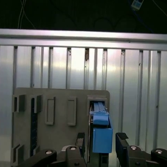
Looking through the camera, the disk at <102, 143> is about 14.5cm away.
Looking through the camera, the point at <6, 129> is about 32.0cm away.
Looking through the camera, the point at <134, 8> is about 108.7cm away.
